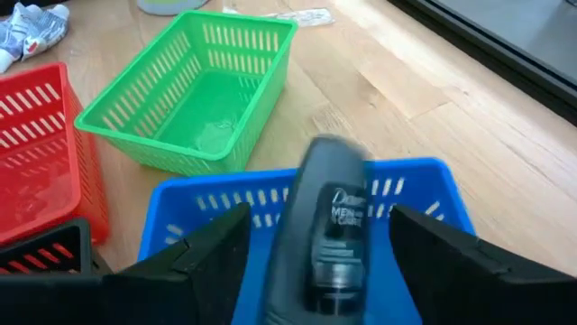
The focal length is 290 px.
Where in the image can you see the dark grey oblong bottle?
(328, 230)

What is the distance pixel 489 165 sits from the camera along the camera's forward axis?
8.89 inches

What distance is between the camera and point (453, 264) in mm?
67

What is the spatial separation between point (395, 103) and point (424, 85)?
4.1cm

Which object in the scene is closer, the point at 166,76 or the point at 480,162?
the point at 480,162

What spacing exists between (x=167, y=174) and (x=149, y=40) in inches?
8.62

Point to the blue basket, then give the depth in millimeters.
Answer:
(270, 203), 171 millimeters

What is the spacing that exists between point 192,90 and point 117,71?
0.10 m

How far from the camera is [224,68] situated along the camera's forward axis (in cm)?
30.2

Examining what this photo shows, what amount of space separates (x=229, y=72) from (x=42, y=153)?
182mm

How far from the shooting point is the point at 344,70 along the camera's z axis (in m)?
0.30

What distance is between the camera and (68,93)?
218 millimetres

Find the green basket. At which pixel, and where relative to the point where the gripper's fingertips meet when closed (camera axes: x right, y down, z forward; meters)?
(194, 86), offset (-0.107, -0.099, 0.187)

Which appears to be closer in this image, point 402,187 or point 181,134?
point 402,187

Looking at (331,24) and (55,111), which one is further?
(331,24)

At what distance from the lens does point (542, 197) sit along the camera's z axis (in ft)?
0.68

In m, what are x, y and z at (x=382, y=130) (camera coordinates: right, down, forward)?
(0.081, -0.031, 0.253)

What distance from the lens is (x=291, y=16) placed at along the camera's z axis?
374mm

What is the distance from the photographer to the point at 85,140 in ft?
0.70

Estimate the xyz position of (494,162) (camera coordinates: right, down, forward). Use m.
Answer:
(0.161, -0.002, 0.227)
